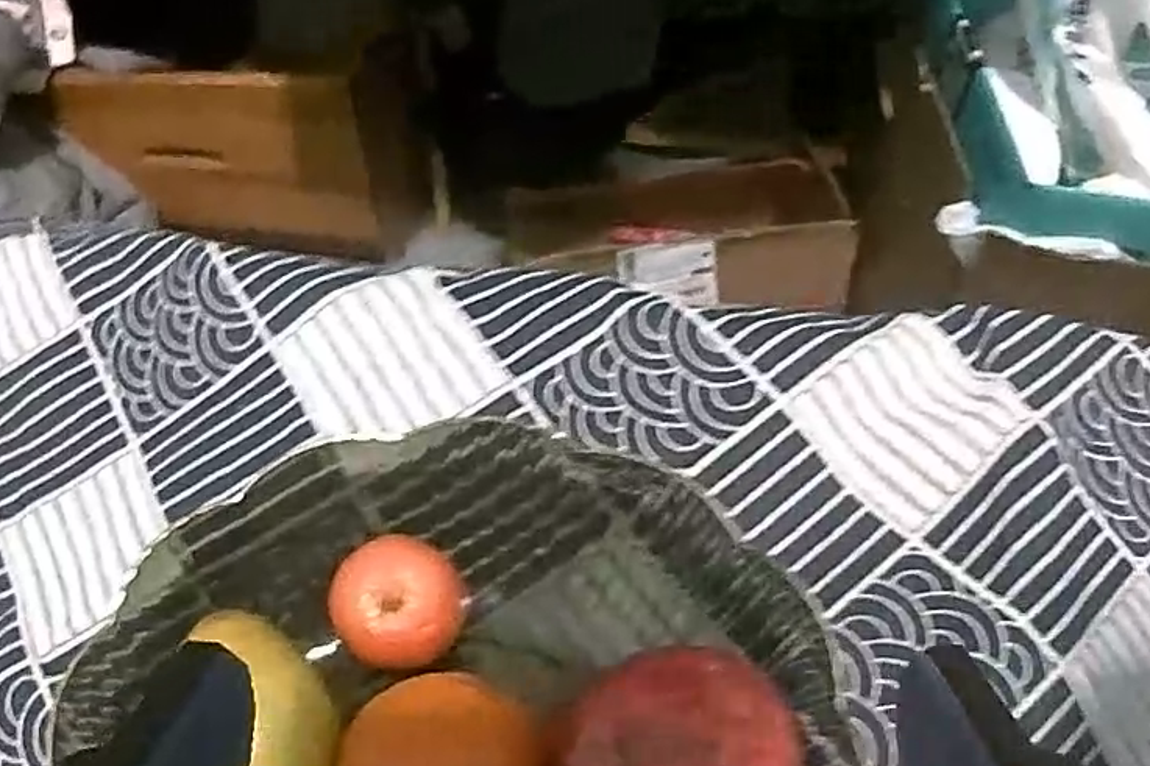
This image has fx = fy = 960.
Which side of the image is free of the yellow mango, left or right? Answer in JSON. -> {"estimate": "right"}
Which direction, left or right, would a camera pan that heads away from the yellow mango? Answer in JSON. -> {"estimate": "right"}
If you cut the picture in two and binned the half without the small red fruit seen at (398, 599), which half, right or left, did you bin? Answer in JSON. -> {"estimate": "right"}
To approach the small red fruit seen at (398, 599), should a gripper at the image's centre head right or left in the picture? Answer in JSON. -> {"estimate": "left"}
